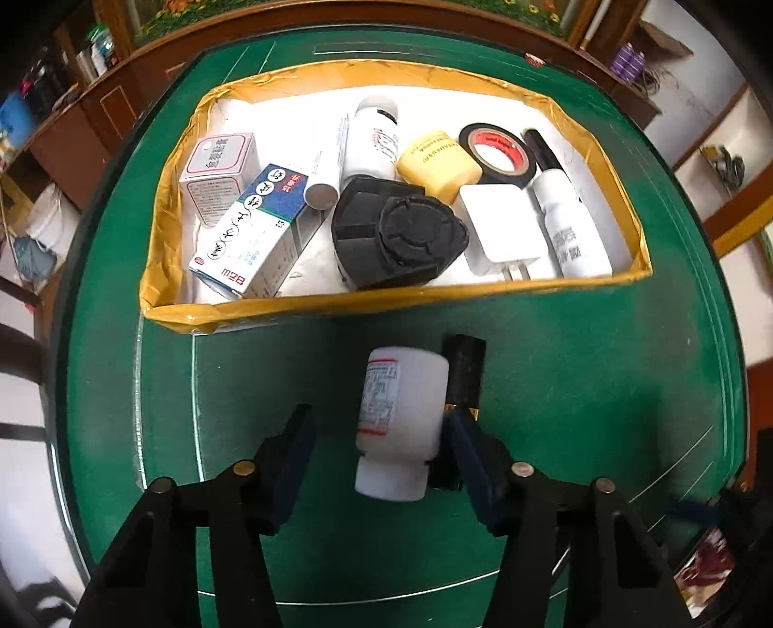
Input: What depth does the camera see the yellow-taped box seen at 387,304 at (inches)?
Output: About 4.6 in
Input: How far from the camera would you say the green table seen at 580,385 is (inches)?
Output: About 6.0 in
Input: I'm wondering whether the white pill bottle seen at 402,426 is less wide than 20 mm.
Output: No
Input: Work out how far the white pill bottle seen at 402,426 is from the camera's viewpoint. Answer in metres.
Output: About 0.106 m
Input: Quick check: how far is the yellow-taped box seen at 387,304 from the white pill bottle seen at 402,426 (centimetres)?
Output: About 4.7 cm
